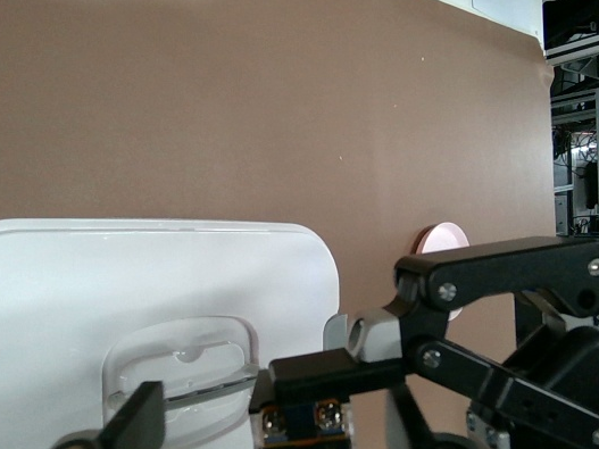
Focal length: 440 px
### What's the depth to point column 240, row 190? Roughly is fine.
roughly 533 millimeters

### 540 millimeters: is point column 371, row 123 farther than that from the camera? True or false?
true

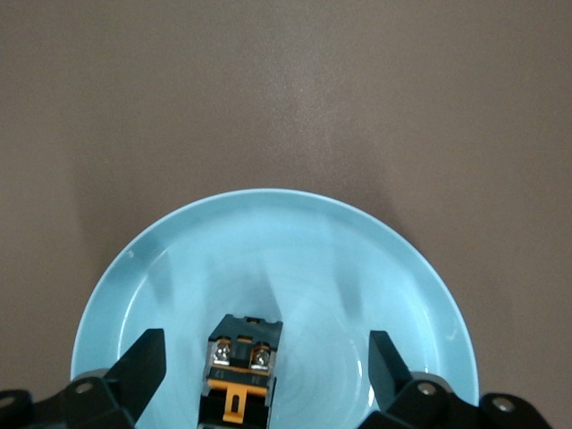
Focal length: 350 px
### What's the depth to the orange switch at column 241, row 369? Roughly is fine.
roughly 141 millimeters

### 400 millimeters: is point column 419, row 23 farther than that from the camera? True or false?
false

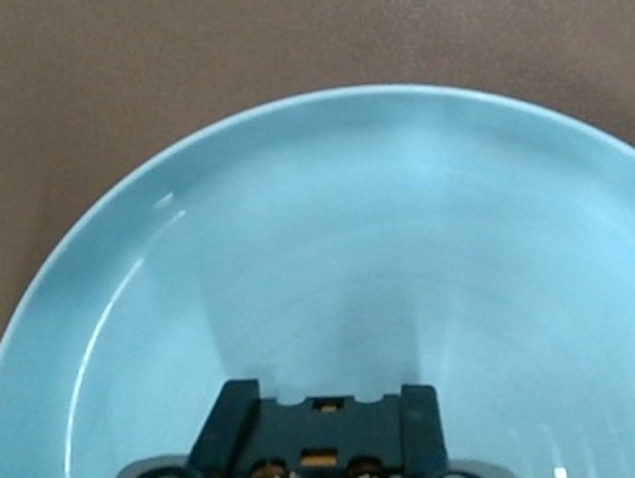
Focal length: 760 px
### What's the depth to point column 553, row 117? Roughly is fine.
roughly 150 millimeters

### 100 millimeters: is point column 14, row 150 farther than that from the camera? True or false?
true

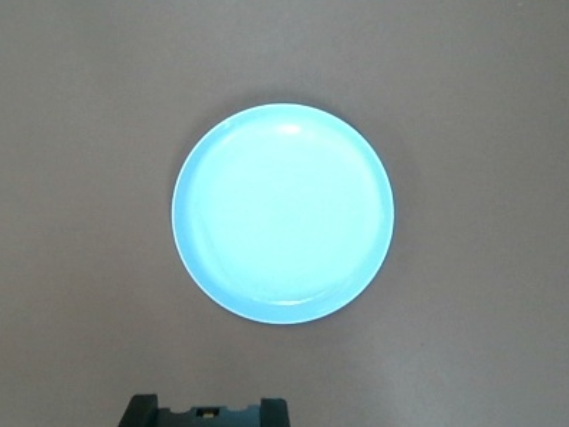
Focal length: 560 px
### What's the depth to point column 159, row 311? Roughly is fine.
roughly 494 millimeters

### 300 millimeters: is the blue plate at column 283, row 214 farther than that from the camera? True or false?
true

